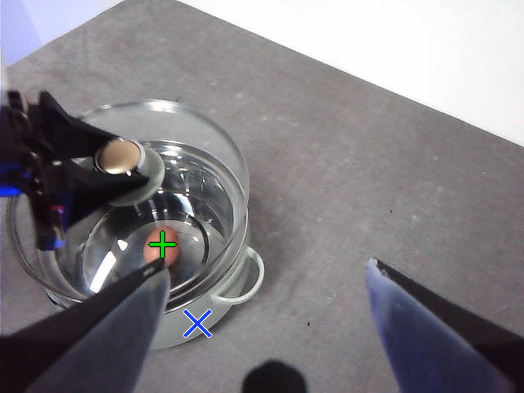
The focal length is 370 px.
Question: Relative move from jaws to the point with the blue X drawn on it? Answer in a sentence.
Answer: The arm brings its fingertips to the point with the blue X drawn on it by translating the gripper 8.2 cm left, 22.2 cm down and 23.2 cm forward.

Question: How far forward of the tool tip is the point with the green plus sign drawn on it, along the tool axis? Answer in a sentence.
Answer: For the fingertips to be even with the point with the green plus sign drawn on it, the arm must advance 29.0 cm.

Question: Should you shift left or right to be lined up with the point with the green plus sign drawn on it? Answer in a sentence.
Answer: From the hand's current position, the point with the green plus sign drawn on it is to the left.

